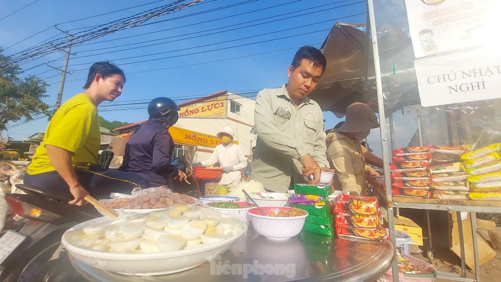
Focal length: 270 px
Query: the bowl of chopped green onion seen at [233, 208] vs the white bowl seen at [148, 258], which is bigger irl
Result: white bowl
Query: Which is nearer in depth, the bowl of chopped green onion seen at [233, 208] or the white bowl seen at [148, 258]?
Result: white bowl
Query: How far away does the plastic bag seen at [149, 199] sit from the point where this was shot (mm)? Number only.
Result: 1045
